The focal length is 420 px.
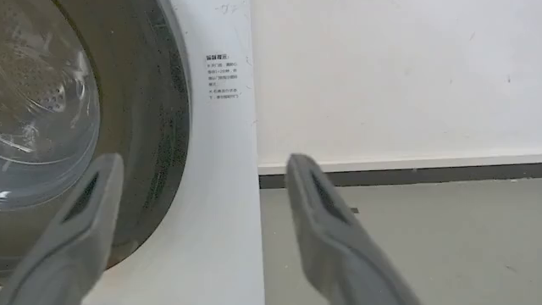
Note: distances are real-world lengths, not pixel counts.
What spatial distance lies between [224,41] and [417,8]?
64.2 cm

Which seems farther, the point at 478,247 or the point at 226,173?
the point at 478,247

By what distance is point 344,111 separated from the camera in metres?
1.008

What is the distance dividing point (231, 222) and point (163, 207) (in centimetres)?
10.0

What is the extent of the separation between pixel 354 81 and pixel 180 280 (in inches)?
24.41

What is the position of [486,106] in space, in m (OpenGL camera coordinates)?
(0.475, 0.104, -1.023)

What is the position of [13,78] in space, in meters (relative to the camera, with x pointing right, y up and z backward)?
(-0.306, 0.089, -0.453)

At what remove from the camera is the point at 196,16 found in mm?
386

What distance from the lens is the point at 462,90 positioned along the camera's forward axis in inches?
39.41

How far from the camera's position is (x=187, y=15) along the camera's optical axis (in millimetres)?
385

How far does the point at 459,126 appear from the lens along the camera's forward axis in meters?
1.044

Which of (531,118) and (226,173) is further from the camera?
(531,118)

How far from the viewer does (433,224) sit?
97.3cm

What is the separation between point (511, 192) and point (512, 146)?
109mm

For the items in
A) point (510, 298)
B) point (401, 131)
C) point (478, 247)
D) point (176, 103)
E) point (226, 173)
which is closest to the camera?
point (176, 103)

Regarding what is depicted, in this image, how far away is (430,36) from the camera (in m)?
0.940

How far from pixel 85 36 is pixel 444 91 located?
33.07 inches

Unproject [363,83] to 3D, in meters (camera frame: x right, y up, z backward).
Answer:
(0.202, 0.154, -0.978)

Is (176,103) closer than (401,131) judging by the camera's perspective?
Yes

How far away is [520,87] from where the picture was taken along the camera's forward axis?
3.300 ft

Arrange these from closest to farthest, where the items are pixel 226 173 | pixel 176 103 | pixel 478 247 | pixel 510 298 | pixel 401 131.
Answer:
pixel 176 103 < pixel 226 173 < pixel 510 298 < pixel 478 247 < pixel 401 131

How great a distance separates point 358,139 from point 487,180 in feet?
1.113

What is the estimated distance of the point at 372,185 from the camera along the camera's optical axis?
1.112 m
